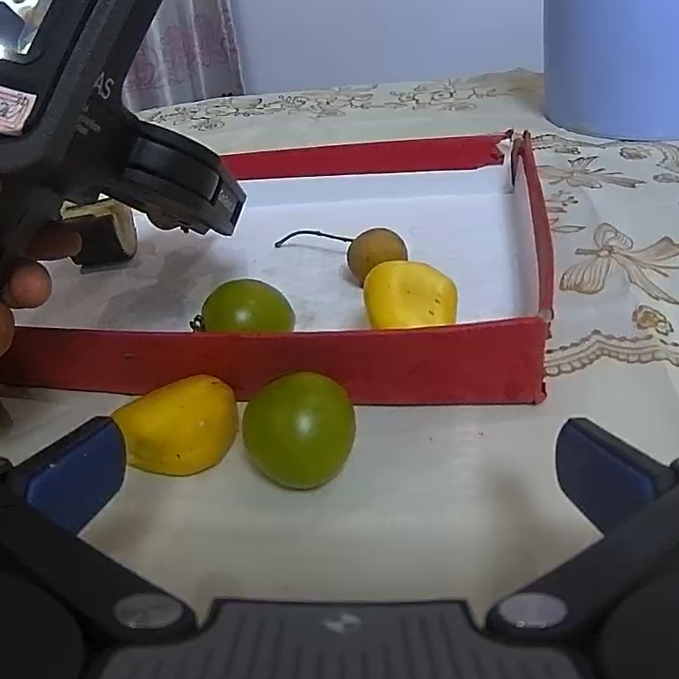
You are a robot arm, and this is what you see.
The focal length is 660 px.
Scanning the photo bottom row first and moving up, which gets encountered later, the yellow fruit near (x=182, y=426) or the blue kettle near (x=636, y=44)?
the blue kettle

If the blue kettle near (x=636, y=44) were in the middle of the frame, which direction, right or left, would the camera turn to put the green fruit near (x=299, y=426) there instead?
left

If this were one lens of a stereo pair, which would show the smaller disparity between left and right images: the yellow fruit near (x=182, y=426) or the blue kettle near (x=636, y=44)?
the blue kettle

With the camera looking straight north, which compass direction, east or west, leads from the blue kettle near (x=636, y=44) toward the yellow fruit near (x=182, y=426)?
west

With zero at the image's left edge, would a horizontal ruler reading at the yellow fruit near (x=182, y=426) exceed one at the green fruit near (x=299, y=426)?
no

